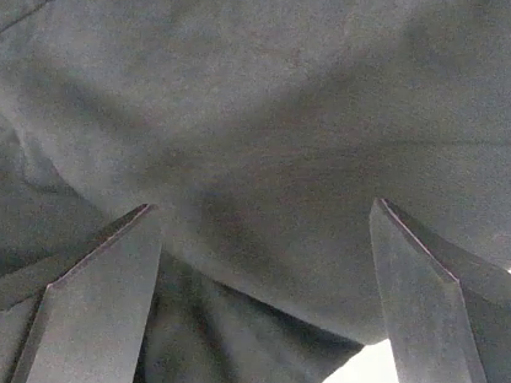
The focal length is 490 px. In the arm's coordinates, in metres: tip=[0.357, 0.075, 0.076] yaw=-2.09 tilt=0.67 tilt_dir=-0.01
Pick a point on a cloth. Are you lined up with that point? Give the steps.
Cloth: pixel (251, 42)
Going straight down, the gripper lands at: (313, 164)
Offset right in the picture ≈ -0.025 m
Offset up in the picture ≈ 0.047 m
Picture right, in the arm's axes = (cos(yaw), sin(yaw)) = (cos(-2.09), sin(-2.09)) = (-0.496, -0.868)
Picture up, in the arm's axes = (-sin(yaw), cos(yaw)) = (0.868, -0.496)
Move = offset right × picture right + offset up × picture up = -0.025 × (-0.496, -0.868) + 0.047 × (0.868, -0.496) = (0.053, -0.002) m
Target = tip + move = (0.357, 0.075) + (0.053, -0.002) = (0.410, 0.073) m
Distance to move = √(0.053² + (-0.002)²) = 0.053 m
Lined up (within 0.02 m)? 0.053 ≥ 0.02, so no
